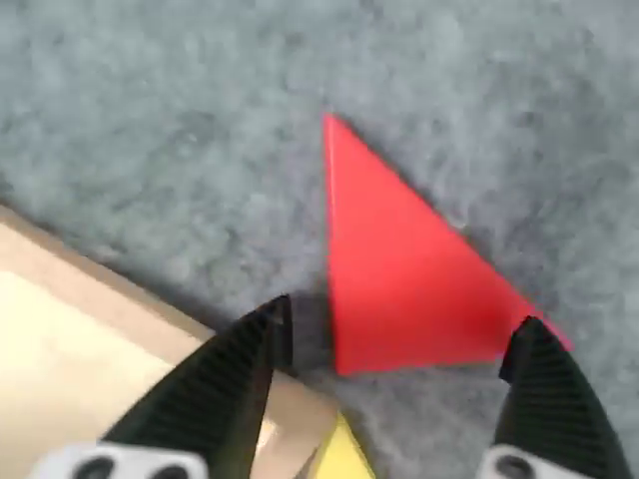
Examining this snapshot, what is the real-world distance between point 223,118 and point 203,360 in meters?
0.058

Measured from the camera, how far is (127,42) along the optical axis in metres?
0.107

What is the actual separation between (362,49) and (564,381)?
0.288 ft

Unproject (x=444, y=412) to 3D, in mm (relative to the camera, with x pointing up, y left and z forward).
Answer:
(-55, -40, 140)

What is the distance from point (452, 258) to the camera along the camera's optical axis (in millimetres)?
123

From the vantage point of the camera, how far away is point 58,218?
0.114 m

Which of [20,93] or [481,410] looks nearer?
[20,93]

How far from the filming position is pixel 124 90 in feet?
0.358

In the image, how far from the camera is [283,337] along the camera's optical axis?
4.40 inches

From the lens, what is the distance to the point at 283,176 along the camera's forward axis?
11.7cm

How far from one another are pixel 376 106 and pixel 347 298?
5.1 centimetres

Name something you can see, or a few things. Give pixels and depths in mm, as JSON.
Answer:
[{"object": "red triangle", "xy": [399, 249], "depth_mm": 120}]

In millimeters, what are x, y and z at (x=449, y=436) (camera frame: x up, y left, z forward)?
(-63, -42, 142)

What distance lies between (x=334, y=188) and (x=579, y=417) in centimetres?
7.0

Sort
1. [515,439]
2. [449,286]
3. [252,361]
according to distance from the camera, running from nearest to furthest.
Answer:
[515,439] → [252,361] → [449,286]

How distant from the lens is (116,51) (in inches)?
4.21

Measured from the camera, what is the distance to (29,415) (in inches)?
4.91

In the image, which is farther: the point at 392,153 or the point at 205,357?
the point at 392,153
